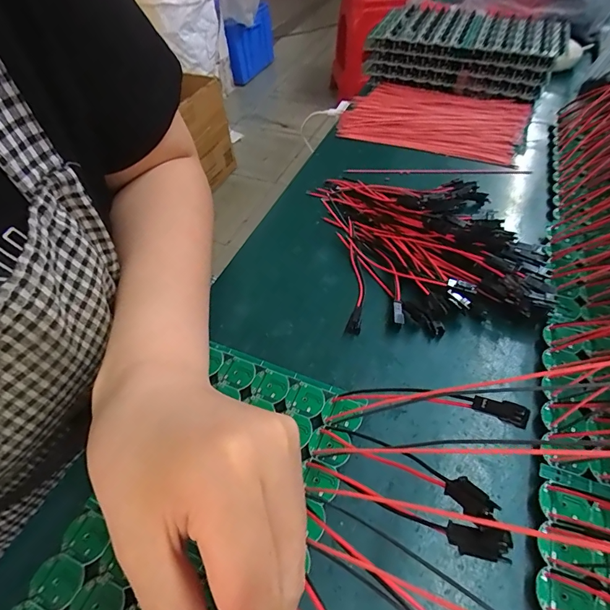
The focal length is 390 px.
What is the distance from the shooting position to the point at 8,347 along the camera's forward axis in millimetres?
153

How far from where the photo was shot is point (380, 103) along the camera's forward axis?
44.4 cm

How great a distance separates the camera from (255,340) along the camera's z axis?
25.4cm

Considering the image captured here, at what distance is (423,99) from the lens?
0.44 meters

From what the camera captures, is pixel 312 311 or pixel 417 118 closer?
pixel 312 311

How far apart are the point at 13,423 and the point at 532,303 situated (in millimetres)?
286

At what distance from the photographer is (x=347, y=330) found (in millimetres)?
257

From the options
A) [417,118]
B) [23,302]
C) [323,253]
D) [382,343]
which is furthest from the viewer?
[417,118]

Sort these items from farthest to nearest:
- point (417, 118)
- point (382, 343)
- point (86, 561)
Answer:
point (417, 118), point (382, 343), point (86, 561)

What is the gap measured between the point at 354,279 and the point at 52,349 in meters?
0.19

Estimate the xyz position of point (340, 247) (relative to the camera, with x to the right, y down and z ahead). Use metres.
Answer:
(0.028, -0.045, 0.304)

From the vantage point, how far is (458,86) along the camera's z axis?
1.447 feet

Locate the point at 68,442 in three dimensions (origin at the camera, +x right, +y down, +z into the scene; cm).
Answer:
(-15.9, 9.3, 26.1)

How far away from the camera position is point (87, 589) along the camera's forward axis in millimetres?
168

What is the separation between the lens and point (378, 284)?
28.3 centimetres

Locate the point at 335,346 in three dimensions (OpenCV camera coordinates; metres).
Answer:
(0.020, 0.027, 0.254)

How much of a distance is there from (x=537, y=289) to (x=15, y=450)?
29.8cm

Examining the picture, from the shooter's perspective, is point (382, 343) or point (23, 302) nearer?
point (23, 302)

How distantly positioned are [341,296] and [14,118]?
0.20 meters

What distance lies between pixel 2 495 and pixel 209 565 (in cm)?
22.0

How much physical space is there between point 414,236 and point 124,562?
25.2 cm

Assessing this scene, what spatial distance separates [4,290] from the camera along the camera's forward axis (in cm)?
14.4

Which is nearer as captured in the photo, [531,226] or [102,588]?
[102,588]
